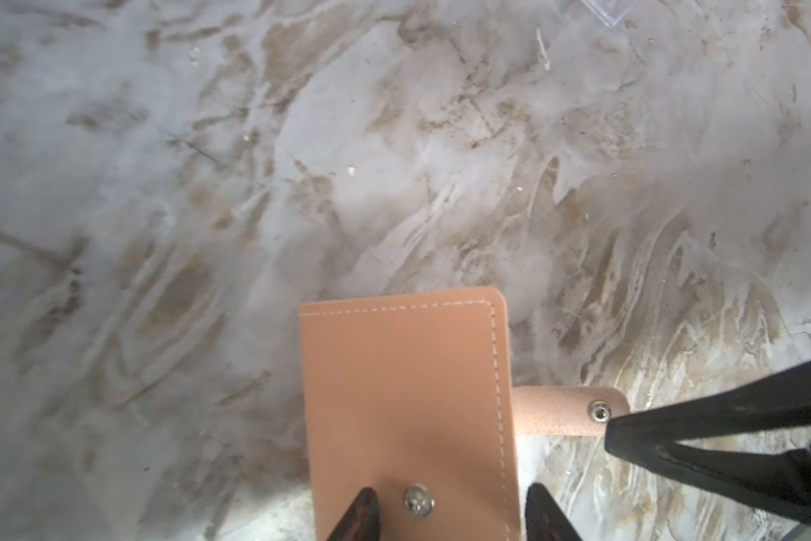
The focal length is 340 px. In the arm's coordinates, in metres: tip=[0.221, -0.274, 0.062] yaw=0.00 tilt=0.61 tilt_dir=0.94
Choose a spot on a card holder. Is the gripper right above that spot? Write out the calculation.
Card holder: pixel (404, 394)
Spot straight below the gripper: (452, 504)
Offset right in the image ≈ -0.013 m
Offset up in the image ≈ 0.030 m
Image right, in the arm's axes = (cos(yaw), sin(yaw)) = (cos(0.00), sin(0.00)) = (1.000, 0.000)
Image up, in the arm's axes = (-sin(yaw), cos(yaw)) = (0.000, 1.000)
Move = offset right · image right + offset up · image up = -0.013 · (1.000, 0.000) + 0.030 · (0.000, 1.000) = (-0.013, 0.030) m
Goal = tip + move = (0.221, -0.274) + (-0.013, 0.030) = (0.208, -0.244) m
Length of the move = √((-0.013)² + 0.030²) = 0.033 m
Lined up (within 0.02 m)? 0.033 ≥ 0.02, so no
